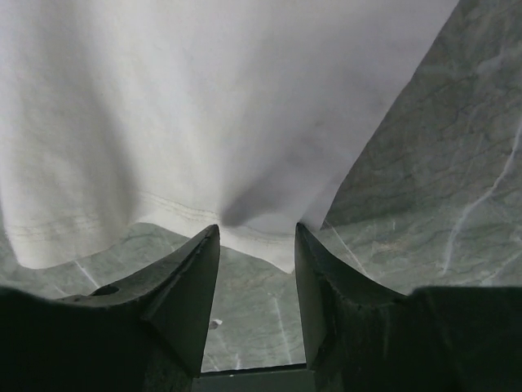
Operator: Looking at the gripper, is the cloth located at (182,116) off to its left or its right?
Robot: left
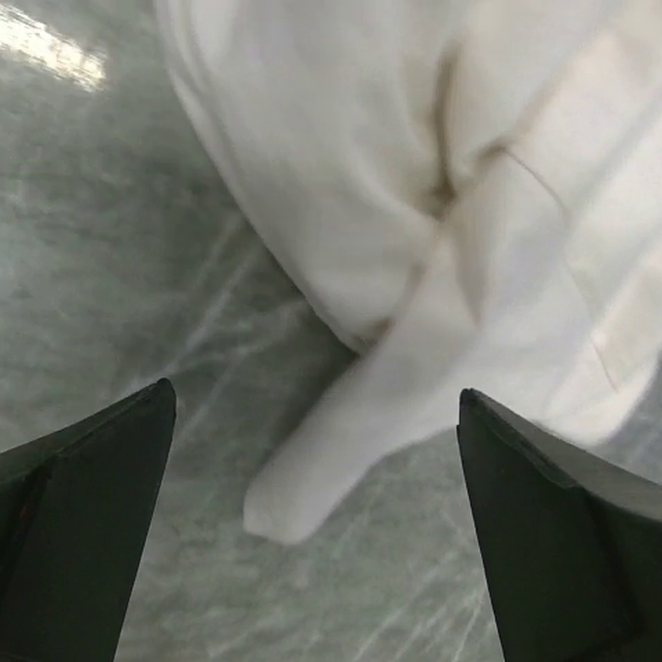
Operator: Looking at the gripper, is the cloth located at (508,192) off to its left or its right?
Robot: right
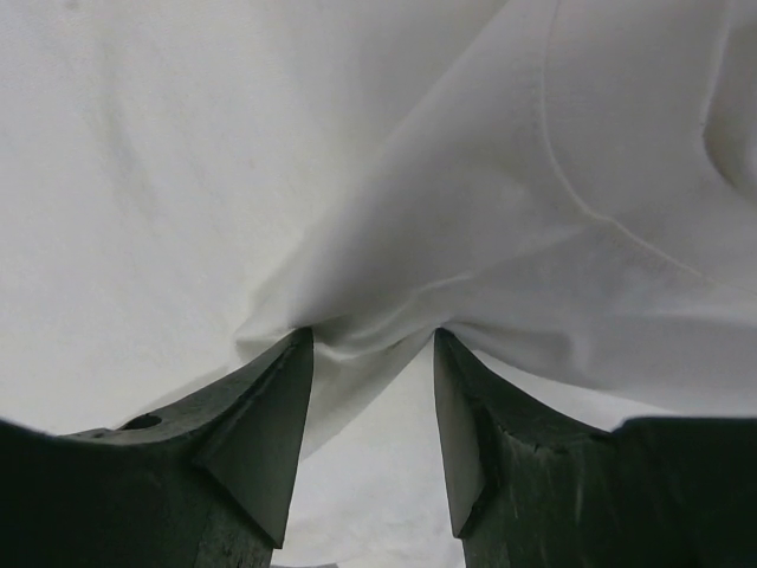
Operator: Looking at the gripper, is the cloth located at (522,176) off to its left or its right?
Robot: right
